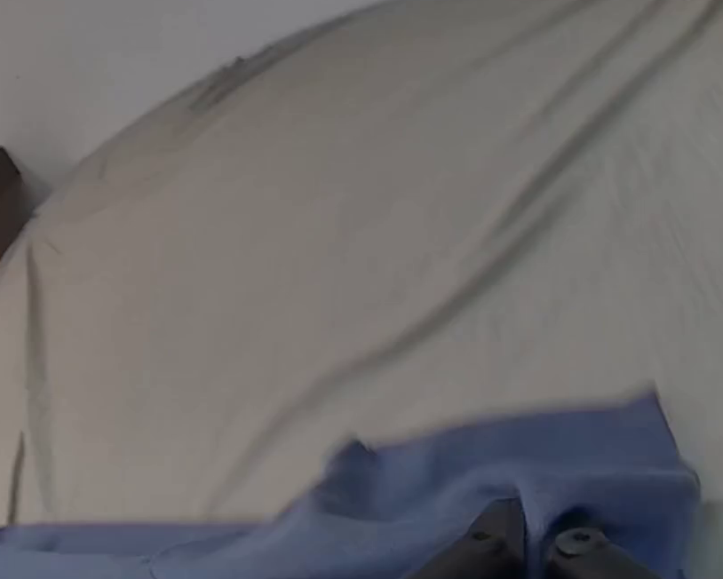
Estimate how far from the lens the spot at pixel (179, 18) is. 130 centimeters.
Can you tell me which is farther away, the spot at pixel (477, 307) or the spot at pixel (252, 288)? The spot at pixel (252, 288).
How far apart, point to point, are the spot at pixel (197, 384) and the spot at pixel (151, 124)? 114 centimeters.
How far away does the spot at pixel (151, 124) sit from the point where this was shot? 132 centimeters.
Between the spot at pixel (477, 307) and the spot at pixel (179, 18), how far is it? 140 centimeters.
